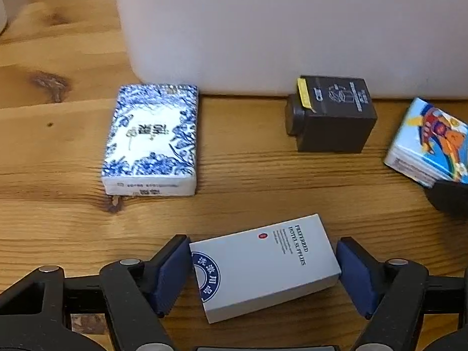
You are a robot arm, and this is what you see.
If the blue-patterned tissue pack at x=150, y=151 must leave the photo by the nearest side, which way does it travel, right or left?
=> left
If a pan meant to centre the blue-patterned tissue pack went the wrong way, which edge of the view would the blue-patterned tissue pack drift toward, left or right?
=> left
